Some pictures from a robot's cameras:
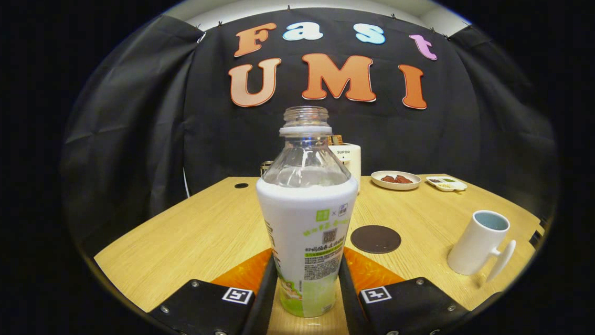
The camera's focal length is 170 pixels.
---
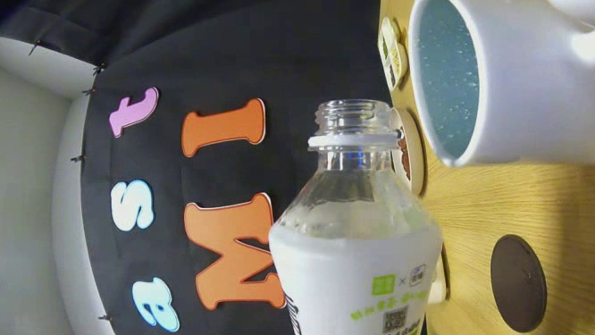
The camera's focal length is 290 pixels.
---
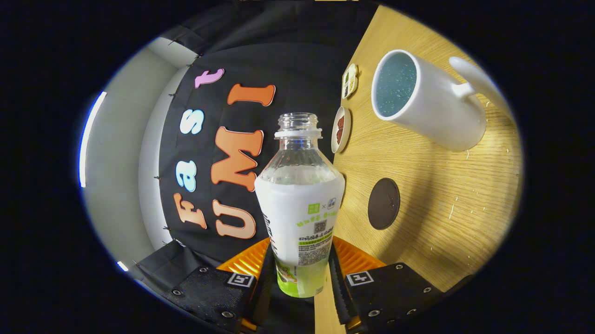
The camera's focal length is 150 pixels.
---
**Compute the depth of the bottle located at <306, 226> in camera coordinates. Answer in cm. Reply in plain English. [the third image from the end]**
That's 8.0 cm.

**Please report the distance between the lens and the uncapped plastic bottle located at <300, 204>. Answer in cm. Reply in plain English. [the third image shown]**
About 7.7 cm from the camera.

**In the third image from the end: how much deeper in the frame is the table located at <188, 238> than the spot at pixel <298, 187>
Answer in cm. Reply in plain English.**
Estimated 17.5 cm.

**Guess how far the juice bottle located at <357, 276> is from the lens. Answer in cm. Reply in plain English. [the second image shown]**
7.1 cm from the camera.

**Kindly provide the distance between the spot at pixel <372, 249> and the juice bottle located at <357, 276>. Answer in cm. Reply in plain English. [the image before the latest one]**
Best guess: 0.9 cm.

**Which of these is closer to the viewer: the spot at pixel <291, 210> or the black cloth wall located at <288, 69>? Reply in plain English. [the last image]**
The spot at pixel <291, 210> is in front.

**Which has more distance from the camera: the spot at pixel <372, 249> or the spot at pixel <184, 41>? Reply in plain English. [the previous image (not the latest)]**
It's the spot at pixel <184, 41>.

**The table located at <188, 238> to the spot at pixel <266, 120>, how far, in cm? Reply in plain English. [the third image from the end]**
~66.1 cm

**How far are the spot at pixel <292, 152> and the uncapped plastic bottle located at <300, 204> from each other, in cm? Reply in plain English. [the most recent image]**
I get 3.5 cm.

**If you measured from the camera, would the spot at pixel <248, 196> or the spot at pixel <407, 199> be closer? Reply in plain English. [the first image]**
The spot at pixel <407, 199> is nearer the lens.

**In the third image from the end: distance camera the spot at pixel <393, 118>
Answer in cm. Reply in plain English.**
Approximately 69.2 cm.

